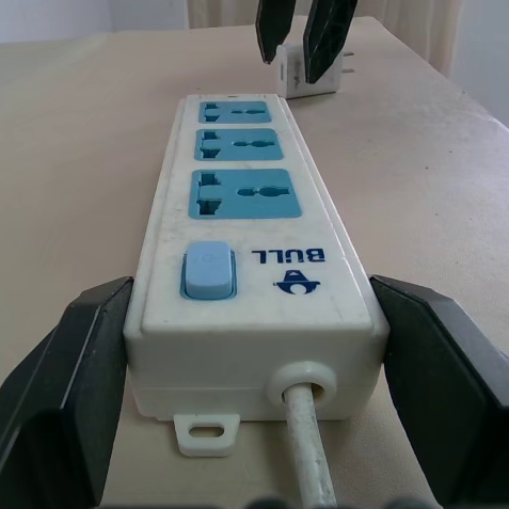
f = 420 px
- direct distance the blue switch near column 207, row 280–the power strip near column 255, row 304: 1.2cm
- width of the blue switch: 1.2cm
